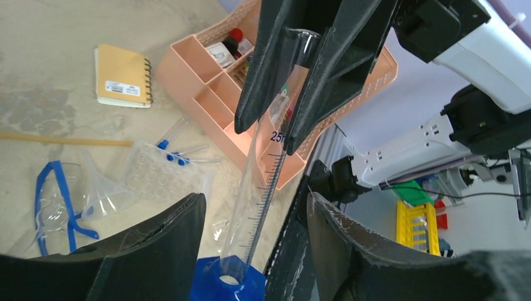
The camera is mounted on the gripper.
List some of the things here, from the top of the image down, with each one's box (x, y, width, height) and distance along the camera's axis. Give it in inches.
pink plastic organizer: [155, 0, 243, 189], 19.5 in
yellow spiral notebook: [95, 44, 58, 64], 17.6 in
beige rubber tube: [0, 132, 133, 15], 12.8 in
clear plastic funnel: [81, 149, 54, 70], 14.6 in
green plastic object: [393, 180, 41, 26], 35.5 in
yellow plastic basket: [396, 201, 45, 55], 33.3 in

